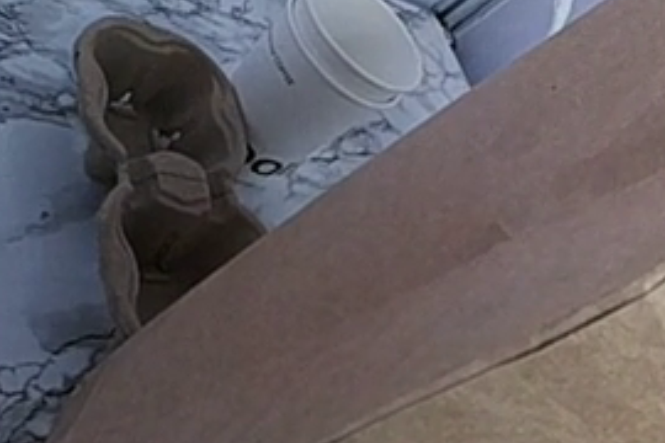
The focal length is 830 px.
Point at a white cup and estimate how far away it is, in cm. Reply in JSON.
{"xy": [336, 60], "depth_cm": 42.3}
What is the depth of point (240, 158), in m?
0.461
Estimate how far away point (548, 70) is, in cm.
18.7
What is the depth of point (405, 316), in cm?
17.0
